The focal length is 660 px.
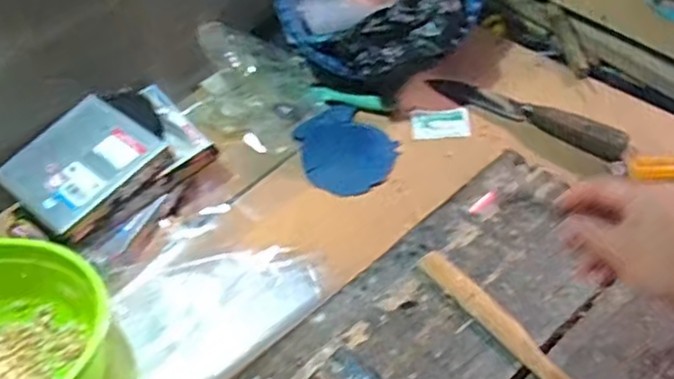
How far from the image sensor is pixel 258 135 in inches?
31.89

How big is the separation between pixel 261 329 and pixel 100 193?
21.7cm

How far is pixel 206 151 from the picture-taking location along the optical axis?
0.74 m

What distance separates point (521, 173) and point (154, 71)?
0.43 metres

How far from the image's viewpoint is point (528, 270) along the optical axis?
600mm

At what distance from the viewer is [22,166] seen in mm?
707

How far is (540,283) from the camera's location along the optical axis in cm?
59.1

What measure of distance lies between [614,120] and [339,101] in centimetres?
32.5

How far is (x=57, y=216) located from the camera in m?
0.66

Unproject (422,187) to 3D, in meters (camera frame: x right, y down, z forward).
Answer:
(0.094, -0.001, 0.725)

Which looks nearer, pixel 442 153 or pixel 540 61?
pixel 442 153

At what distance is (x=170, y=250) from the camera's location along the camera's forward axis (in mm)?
686

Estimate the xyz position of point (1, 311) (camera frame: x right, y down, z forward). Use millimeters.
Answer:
(-329, 121, 659)

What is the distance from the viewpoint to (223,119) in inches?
32.47

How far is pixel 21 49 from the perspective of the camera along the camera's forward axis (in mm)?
675

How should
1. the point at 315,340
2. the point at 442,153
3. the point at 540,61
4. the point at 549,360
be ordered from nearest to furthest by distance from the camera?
the point at 549,360 → the point at 315,340 → the point at 442,153 → the point at 540,61

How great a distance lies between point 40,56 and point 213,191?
21.7cm

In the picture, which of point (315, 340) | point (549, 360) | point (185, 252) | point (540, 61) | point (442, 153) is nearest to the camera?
point (549, 360)

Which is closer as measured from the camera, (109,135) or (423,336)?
(423,336)

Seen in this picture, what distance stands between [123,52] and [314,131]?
22.9cm

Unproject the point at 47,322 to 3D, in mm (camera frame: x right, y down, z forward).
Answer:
(-282, 131, 652)

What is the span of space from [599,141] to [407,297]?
293 mm

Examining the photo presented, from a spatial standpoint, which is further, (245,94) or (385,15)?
(245,94)
